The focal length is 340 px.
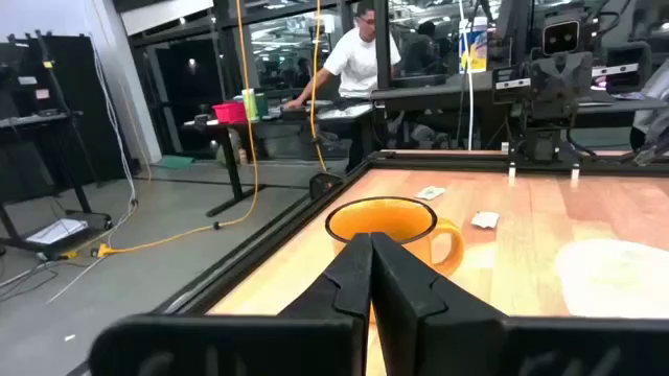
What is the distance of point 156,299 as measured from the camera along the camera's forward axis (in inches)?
75.71

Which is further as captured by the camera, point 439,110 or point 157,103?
point 157,103

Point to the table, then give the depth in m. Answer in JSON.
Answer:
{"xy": [512, 256], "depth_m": 0.425}

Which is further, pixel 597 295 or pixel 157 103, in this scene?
pixel 157 103

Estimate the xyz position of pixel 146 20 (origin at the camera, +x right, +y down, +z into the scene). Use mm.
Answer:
(-2458, -2210, 4315)

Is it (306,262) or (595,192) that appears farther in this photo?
(595,192)

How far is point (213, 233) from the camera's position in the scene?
2.683 metres

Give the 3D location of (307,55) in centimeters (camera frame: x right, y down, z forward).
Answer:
(-32.8, -151.1, 375.7)

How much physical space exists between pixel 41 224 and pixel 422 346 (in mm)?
3940

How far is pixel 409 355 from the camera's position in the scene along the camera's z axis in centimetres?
7.0

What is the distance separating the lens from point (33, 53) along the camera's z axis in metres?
2.720

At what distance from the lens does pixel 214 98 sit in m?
4.477

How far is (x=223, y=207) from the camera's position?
3.164 meters

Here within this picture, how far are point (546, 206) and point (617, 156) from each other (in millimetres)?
246

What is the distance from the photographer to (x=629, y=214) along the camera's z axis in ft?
1.603

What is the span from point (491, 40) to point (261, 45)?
3133 millimetres

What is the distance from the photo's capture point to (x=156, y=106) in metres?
4.754

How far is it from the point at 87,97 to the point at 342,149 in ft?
9.607
